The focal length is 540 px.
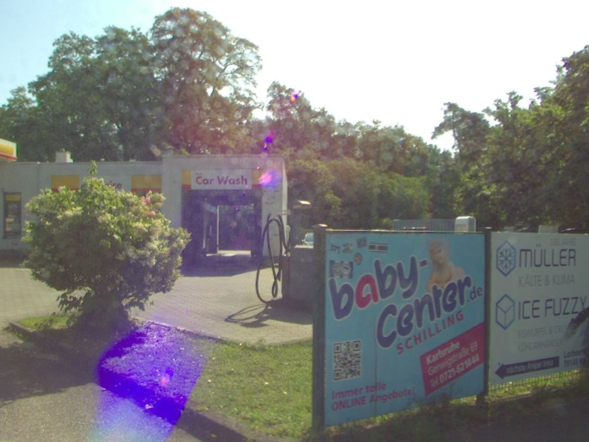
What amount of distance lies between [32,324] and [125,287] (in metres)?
2.45

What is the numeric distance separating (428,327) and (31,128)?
226 ft

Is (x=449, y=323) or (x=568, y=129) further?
(x=568, y=129)

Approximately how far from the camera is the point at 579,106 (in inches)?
807

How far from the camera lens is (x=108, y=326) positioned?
7553 millimetres

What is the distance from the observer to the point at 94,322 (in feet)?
24.0

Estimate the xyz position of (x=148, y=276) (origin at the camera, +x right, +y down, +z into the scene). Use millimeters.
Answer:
(-2031, 734, 7277)

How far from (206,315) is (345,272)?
21.4 feet

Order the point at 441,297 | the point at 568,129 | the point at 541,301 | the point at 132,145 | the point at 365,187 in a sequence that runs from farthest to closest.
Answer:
the point at 365,187, the point at 132,145, the point at 568,129, the point at 541,301, the point at 441,297

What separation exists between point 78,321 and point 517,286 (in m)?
6.09

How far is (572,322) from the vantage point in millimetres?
5975

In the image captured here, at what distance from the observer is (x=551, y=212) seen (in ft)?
79.8

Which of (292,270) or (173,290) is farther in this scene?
(292,270)

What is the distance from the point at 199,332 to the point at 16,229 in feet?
68.6

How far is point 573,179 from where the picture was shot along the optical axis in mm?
20090

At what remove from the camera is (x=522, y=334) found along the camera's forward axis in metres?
5.51

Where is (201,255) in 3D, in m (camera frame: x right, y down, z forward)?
(-4.47, 1.60, 25.37)

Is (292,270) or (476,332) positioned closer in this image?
(476,332)

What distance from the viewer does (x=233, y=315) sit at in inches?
403

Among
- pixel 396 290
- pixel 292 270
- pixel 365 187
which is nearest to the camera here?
pixel 396 290

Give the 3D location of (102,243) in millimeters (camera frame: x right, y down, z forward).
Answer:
(-2424, 266, 6551)

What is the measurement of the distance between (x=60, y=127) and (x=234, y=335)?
172 ft

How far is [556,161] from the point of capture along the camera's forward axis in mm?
23430
